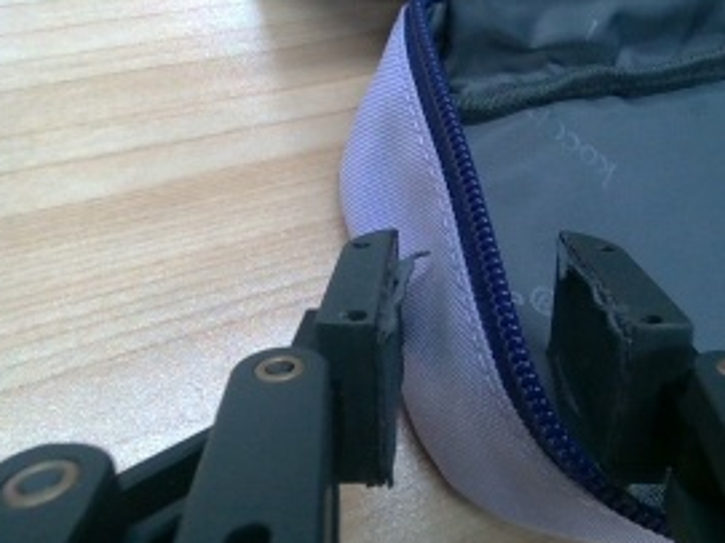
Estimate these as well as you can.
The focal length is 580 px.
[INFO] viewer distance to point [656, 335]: 7 cm
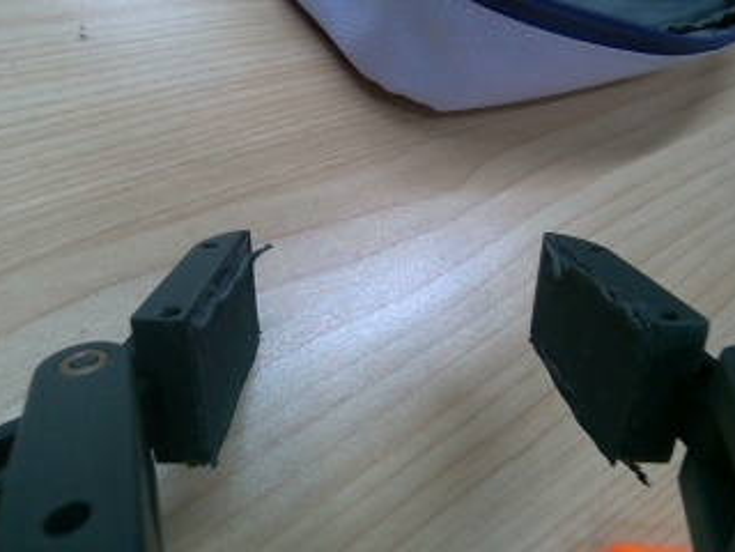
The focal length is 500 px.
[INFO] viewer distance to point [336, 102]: 15 cm
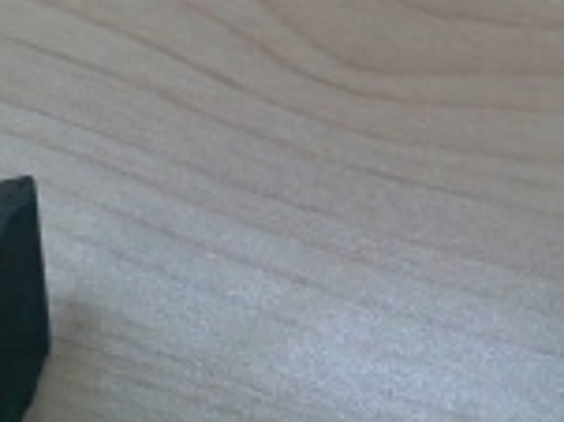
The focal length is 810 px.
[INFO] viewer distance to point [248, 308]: 11 cm
